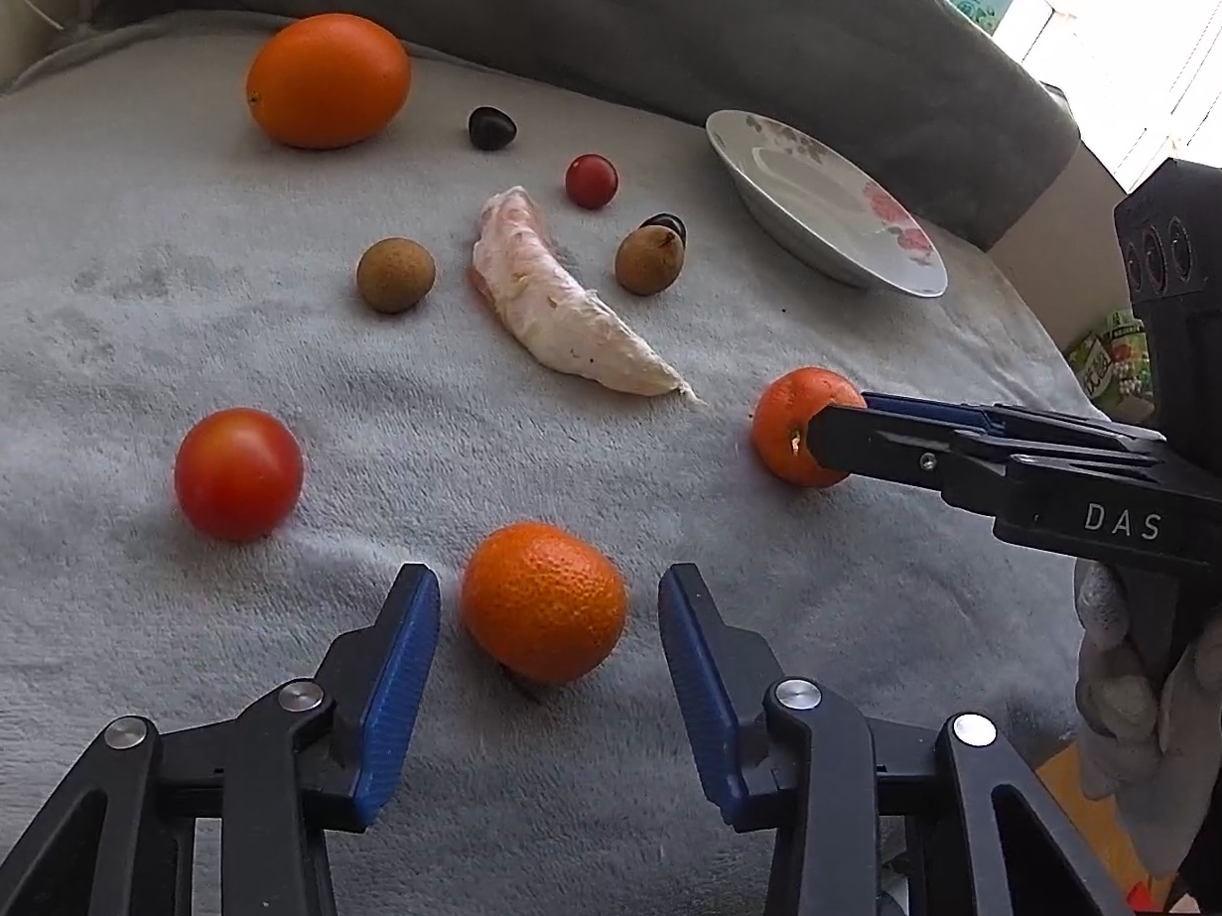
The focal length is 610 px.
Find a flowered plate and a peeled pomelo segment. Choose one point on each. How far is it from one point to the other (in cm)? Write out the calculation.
Flowered plate: at (807, 195), depth ≈ 37.2 cm
Peeled pomelo segment: at (564, 325), depth ≈ 18.9 cm
Difference in the image plane ≈ 21.3 cm
Depth difference = 37.2 - 18.9 = 18.3 cm
Total distance = sqrt(difference in the image plane^2 + depth difference^2) = sqrt(21.3^2 + 18.3^2) = 28.1 cm
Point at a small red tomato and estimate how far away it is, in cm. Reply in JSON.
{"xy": [239, 463], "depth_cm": 12.0}
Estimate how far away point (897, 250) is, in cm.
34.8
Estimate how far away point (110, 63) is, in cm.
24.1
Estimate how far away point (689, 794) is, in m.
0.125
